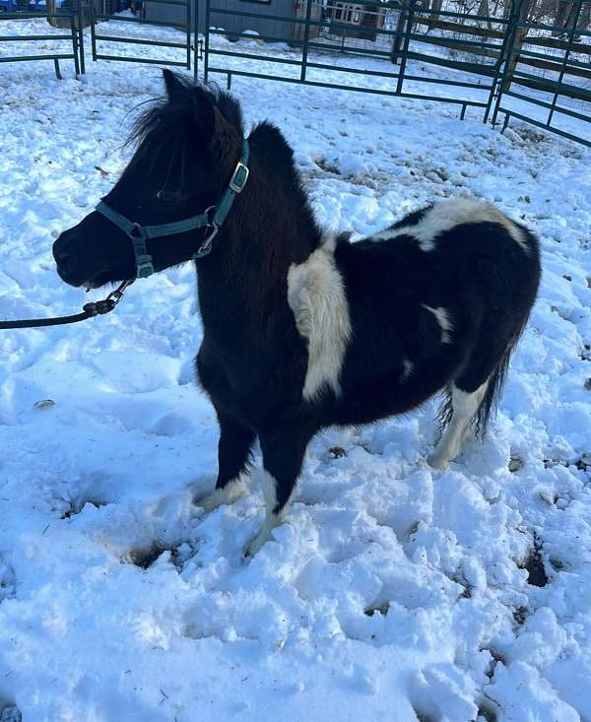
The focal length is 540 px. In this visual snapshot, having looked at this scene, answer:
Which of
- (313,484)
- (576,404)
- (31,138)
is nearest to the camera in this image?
(313,484)

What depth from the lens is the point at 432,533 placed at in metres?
2.32

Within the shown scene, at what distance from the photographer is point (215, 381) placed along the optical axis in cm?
204

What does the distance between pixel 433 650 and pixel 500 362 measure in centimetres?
145

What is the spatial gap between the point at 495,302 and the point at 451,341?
1.00ft

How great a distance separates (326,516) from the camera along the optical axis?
237cm

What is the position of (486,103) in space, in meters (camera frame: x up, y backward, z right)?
(4.61, -9.77, 3.42)

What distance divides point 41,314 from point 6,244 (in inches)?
41.3

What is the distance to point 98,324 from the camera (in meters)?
3.48

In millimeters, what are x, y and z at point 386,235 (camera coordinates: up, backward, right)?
(561, -2443, 409)

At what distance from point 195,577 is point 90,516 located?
0.54 m

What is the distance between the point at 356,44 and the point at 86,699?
1756 centimetres

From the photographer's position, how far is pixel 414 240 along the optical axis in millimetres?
2297

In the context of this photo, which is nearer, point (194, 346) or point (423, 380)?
point (423, 380)

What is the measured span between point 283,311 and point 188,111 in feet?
2.21

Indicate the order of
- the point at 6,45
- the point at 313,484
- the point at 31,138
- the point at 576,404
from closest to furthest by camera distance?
the point at 313,484
the point at 576,404
the point at 31,138
the point at 6,45

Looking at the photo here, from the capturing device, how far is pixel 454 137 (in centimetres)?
824

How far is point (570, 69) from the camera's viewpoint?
339 inches

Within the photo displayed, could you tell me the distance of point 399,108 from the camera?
31.5 feet

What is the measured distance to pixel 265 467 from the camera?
2.12 metres

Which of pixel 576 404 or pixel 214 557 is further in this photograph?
pixel 576 404

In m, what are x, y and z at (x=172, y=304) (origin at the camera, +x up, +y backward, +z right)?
(0.39, -3.74, -0.84)

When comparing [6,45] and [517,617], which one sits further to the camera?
[6,45]
